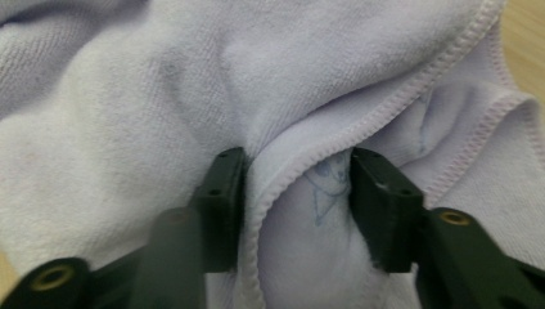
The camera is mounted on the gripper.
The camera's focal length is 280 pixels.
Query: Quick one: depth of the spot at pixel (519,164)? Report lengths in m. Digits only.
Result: 0.100
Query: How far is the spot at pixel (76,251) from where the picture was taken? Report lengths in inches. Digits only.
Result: 3.5
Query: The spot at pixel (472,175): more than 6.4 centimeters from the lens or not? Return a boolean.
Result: True
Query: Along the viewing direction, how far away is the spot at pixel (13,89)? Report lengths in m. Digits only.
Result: 0.104
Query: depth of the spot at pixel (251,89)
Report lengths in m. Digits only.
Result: 0.092
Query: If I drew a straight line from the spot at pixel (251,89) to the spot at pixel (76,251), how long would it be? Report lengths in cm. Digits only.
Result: 7.6
